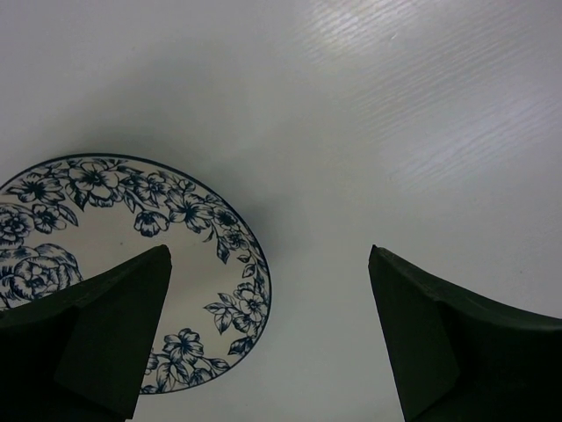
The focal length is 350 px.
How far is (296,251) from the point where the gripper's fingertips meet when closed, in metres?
0.127

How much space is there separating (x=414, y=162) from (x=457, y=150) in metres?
0.032

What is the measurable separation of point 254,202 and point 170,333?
141mm

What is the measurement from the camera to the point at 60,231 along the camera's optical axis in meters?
0.251

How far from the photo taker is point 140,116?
22.7 cm

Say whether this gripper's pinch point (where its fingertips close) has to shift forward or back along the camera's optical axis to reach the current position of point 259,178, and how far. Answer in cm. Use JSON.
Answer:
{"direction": "forward", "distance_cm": 9.9}

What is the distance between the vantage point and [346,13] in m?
0.208

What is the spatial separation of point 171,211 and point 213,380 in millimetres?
179

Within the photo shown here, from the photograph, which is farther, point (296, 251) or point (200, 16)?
point (296, 251)

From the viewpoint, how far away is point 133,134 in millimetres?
231

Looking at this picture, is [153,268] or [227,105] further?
[227,105]

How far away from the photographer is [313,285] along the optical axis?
0.944 feet

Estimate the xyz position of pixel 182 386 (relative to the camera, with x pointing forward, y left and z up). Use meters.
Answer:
(0.301, 0.090, -0.154)

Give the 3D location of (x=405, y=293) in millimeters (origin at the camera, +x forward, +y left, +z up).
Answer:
(105, -37, -25)

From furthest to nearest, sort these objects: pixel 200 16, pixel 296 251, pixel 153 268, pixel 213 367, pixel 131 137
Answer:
pixel 213 367 > pixel 296 251 > pixel 131 137 > pixel 200 16 > pixel 153 268

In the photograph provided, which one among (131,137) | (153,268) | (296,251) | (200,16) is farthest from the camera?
(296,251)

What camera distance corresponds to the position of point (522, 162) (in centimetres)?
25.2

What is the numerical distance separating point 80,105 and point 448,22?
24.0cm

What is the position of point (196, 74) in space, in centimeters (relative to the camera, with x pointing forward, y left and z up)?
(21.8, 5.6, 8.7)

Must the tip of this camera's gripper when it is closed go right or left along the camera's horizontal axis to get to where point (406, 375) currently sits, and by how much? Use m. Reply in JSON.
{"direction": "right", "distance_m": 0.045}

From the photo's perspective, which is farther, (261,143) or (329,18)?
(261,143)

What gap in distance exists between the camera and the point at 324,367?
1.072 feet

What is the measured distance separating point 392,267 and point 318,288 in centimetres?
17.7

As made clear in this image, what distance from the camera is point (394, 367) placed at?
0.385 feet

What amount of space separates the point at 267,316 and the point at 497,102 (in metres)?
0.228

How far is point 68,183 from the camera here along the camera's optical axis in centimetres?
23.1

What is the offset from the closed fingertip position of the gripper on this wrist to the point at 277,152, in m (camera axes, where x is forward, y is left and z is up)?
(0.092, -0.002, 0.060)
